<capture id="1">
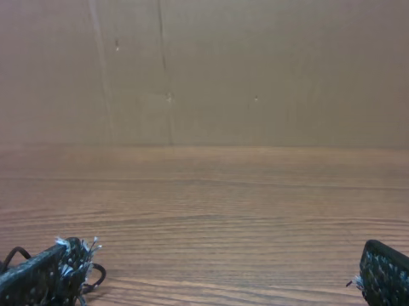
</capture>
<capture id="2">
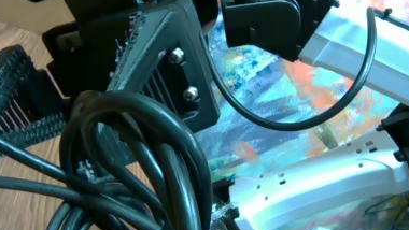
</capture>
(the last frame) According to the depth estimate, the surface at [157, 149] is 87 mm from the camera.
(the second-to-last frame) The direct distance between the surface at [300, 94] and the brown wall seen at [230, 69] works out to 153 mm.
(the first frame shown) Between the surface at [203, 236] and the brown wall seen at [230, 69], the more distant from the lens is the brown wall seen at [230, 69].
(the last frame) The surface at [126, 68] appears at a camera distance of 148 mm.
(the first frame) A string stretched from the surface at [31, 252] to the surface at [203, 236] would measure 219 mm.
